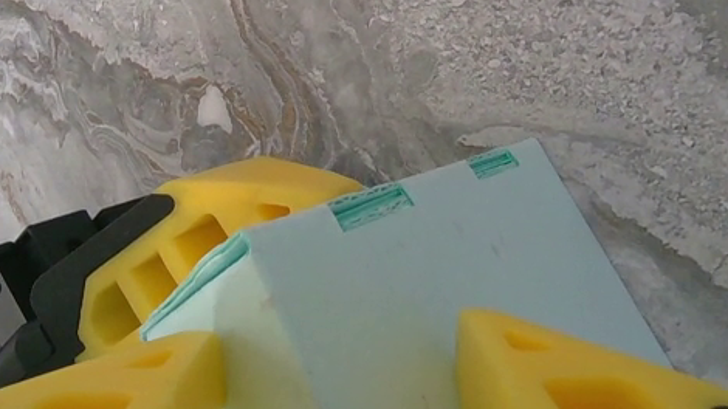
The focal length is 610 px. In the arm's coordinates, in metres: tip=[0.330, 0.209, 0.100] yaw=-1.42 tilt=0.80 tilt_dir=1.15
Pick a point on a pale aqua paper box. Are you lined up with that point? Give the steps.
Pale aqua paper box: at (333, 302)
Going straight down, the gripper lands at: (334, 347)
Error right in the picture ≈ 0.003 m
Error up in the picture ≈ 0.009 m
Picture right, in the arm's axes = (cos(yaw), sin(yaw)) = (cos(-1.42), sin(-1.42)) = (0.150, -0.989)
Picture up, in the arm's axes = (-sin(yaw), cos(yaw)) = (0.989, 0.150)
Move = error right * picture right + error up * picture up = 0.003 * (0.150, -0.989) + 0.009 * (0.989, 0.150) = (0.009, -0.002) m
Target = tip + move = (0.330, 0.209) + (0.009, -0.002) = (0.339, 0.207) m
Distance to move = sqrt(0.009^2 + (-0.002)^2) = 0.009 m
Lined up (within 0.02 m)? 0.009 < 0.02, so yes
